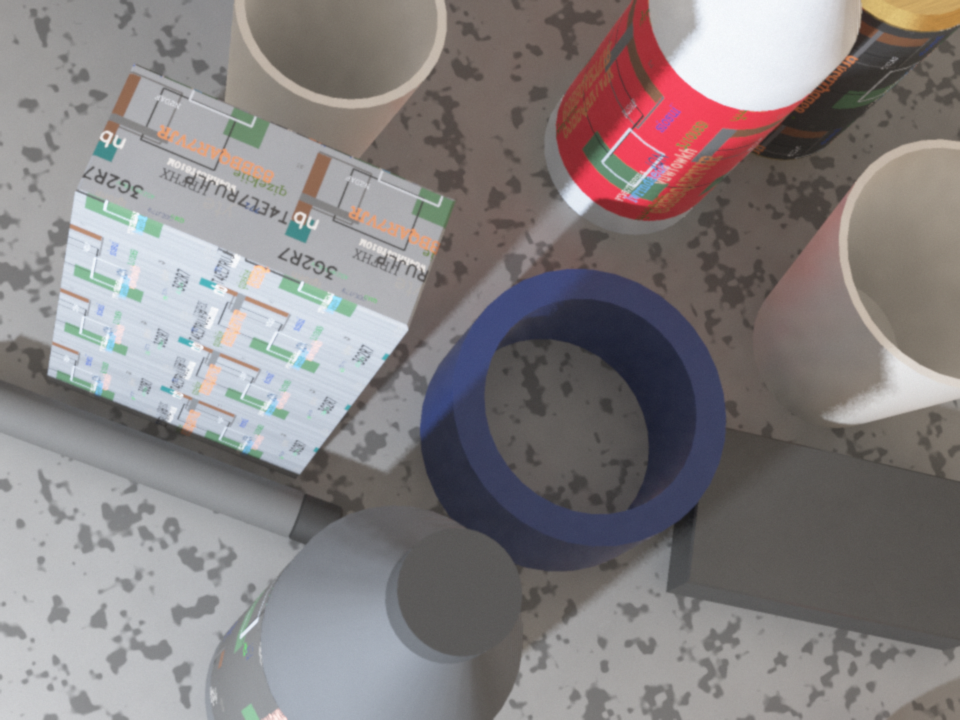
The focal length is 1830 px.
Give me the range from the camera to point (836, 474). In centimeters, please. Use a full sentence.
From where the picture was taken, point (836, 474) is about 66.9 centimetres away.
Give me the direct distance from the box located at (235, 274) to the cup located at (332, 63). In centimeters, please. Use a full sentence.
The box located at (235, 274) and the cup located at (332, 63) are 19.3 centimetres apart.
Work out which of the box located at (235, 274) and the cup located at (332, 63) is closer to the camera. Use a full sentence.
Looking at the box located at (235, 274) and the cup located at (332, 63), the camera sits closer to the box.
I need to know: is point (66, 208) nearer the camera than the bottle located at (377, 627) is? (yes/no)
no
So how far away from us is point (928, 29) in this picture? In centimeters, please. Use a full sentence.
Point (928, 29) is at a depth of 61.7 centimetres.
